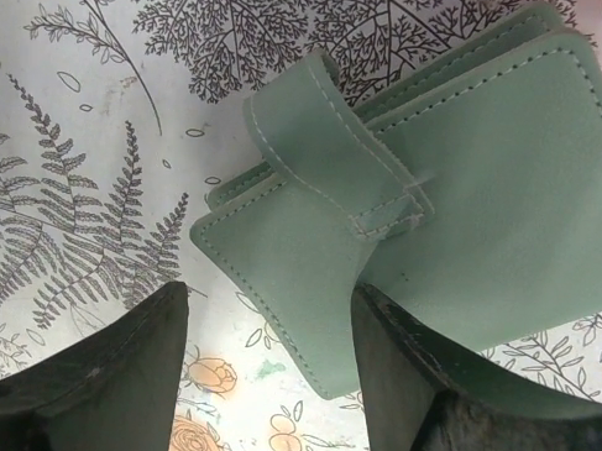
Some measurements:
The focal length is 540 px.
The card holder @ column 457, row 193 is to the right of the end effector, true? yes
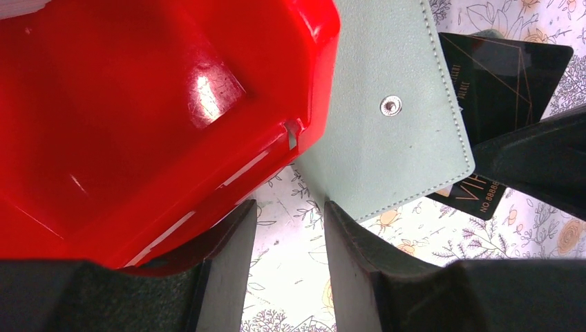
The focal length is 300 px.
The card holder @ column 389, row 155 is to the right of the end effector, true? yes
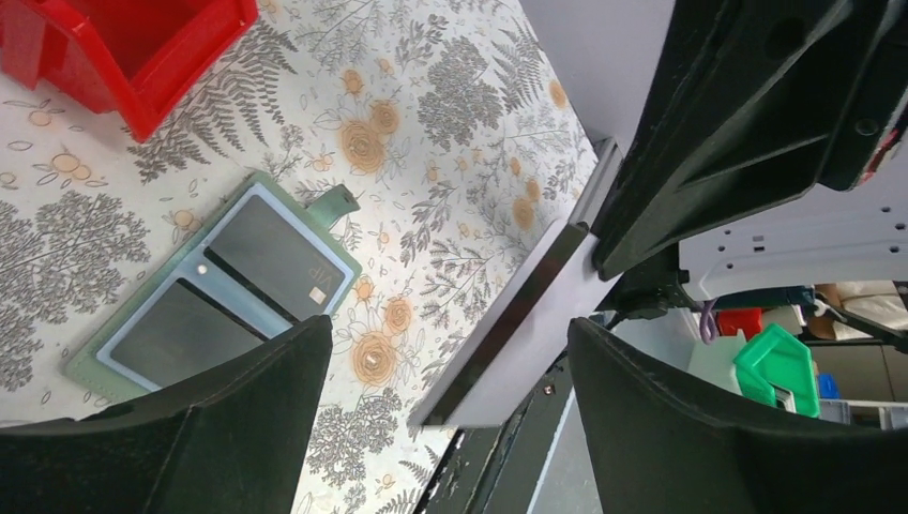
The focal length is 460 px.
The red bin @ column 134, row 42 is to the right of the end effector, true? no
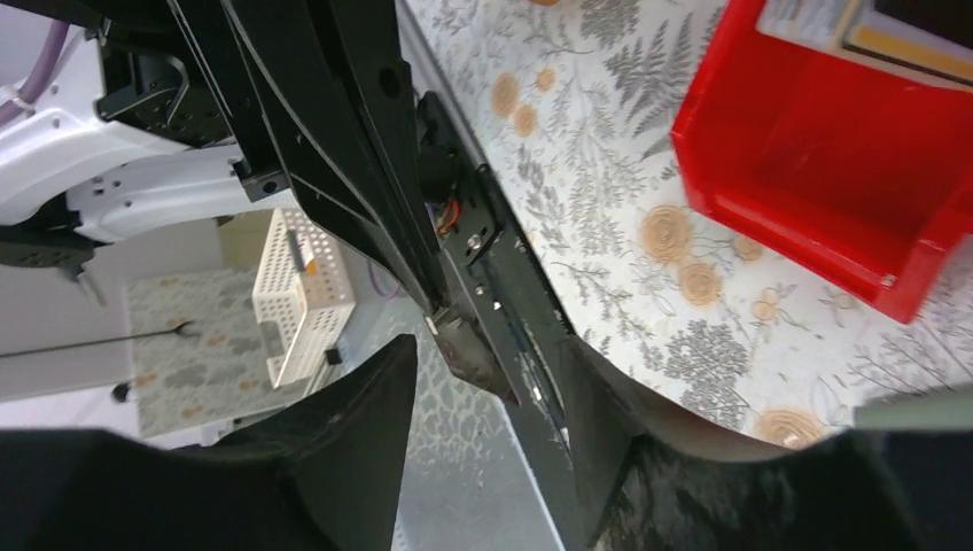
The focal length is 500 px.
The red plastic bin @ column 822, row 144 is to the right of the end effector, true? yes
